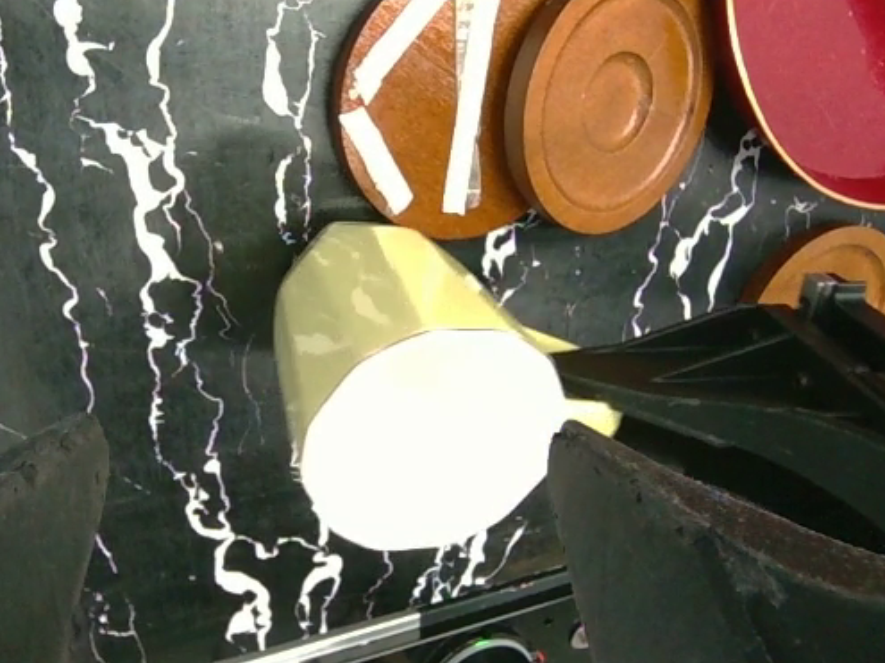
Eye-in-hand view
(1) In this wrist-cam shot, is the red plate at (853, 108) on the left or the right side of the fingers?
Solution: Right.
(2) How much does the wrist need to advance for the fingertips to be even with the red plate at (853, 108)?
Solution: 24.7 cm.
